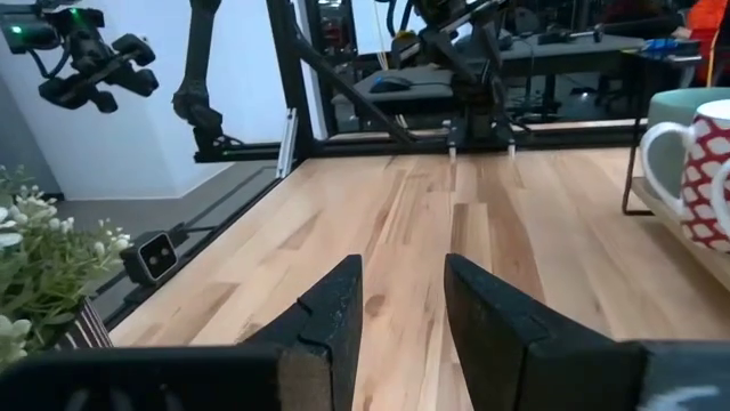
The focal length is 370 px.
From the fingertips, the distance to the front-edge mug comes to 303 mm.
